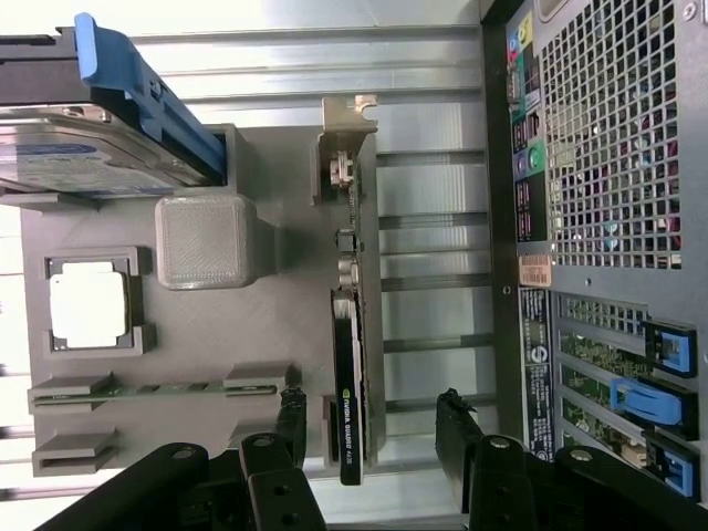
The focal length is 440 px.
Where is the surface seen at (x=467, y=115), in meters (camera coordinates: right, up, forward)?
(0.073, 0.099, 0.278)

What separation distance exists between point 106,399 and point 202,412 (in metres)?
0.055

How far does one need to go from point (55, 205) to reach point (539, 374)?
299mm

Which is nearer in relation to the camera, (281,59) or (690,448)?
(690,448)

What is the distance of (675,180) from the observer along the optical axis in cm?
14.0

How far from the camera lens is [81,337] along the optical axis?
0.824 feet

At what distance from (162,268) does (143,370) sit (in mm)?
167

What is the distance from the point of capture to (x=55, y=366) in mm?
262

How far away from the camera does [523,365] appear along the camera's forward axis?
26.7 cm

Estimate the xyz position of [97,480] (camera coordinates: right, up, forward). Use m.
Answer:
(-0.164, -0.135, 0.277)

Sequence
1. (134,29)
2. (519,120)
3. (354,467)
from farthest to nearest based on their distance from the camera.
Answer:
1. (134,29)
2. (519,120)
3. (354,467)

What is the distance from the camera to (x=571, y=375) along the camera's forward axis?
0.264 meters

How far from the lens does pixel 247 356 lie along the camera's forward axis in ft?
0.893

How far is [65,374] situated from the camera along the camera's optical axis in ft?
0.859

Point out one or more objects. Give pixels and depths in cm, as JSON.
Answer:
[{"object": "hard drive", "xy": [77, 155], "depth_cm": 16.3}]

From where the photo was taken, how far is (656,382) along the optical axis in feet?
0.495

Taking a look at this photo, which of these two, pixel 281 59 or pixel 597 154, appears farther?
pixel 281 59

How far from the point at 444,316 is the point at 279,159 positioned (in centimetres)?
14.5
